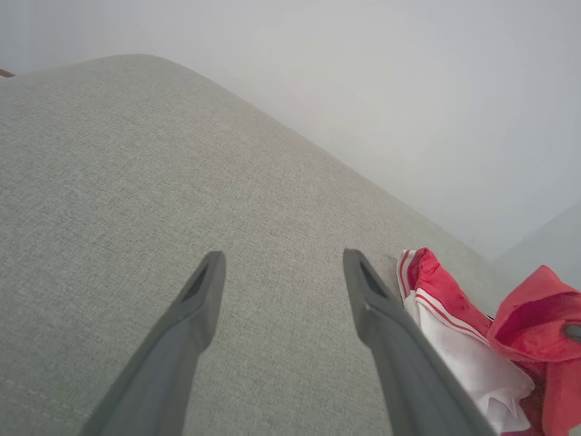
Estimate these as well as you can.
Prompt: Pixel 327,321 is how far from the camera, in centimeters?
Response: About 26.1 centimeters

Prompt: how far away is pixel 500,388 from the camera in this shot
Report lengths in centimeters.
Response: About 25.1 centimeters

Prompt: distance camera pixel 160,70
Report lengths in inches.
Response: About 17.9 inches

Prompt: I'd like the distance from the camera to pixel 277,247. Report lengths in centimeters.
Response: About 28.8 centimeters

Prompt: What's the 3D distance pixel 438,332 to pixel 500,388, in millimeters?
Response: About 70 millimeters

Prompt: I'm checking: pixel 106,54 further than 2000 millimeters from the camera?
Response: No

